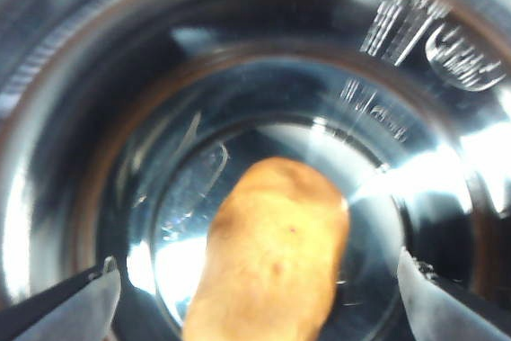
Robot, how far are your fingertips from the potato located at (268, 269)? Measure in m. 0.014
